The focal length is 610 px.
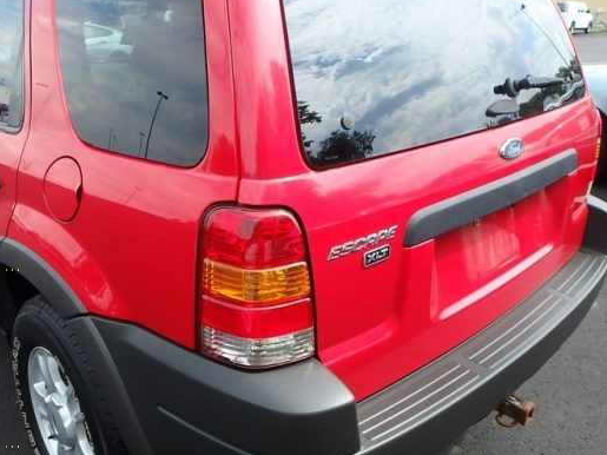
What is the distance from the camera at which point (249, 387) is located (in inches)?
57.0

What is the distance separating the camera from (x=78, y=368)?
1778 millimetres

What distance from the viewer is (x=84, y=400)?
1802 mm

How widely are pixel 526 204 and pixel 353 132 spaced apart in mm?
901

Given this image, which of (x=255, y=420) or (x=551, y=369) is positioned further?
(x=551, y=369)

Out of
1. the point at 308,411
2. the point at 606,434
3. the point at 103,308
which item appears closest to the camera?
the point at 308,411

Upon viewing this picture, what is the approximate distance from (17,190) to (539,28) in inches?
77.6

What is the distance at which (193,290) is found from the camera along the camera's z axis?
148 cm

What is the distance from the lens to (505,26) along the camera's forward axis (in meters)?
2.12

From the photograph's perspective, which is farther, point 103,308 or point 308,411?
point 103,308

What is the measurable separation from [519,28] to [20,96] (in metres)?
1.77

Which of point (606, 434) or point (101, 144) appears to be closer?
point (101, 144)

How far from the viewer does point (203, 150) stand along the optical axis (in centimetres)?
146

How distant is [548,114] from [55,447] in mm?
2135

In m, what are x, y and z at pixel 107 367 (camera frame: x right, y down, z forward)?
(-0.55, 0.40, 1.68)

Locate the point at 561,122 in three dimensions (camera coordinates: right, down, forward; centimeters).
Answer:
(93, -38, 230)

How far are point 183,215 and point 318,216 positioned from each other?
33cm

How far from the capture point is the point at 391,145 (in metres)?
1.66

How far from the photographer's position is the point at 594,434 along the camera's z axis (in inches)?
104

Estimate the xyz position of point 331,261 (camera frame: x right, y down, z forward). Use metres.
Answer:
(0.07, 0.08, 1.51)

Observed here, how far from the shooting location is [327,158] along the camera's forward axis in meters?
1.51

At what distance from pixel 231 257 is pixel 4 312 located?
1403 mm

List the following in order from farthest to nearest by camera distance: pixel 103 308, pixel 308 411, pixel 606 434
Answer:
pixel 606 434 > pixel 103 308 > pixel 308 411
